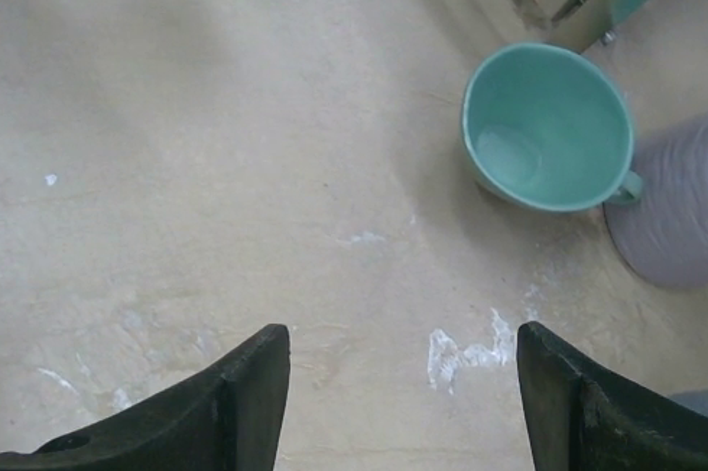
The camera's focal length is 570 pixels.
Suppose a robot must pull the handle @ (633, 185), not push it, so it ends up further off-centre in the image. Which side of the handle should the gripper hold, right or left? right
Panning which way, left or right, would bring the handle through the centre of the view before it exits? right
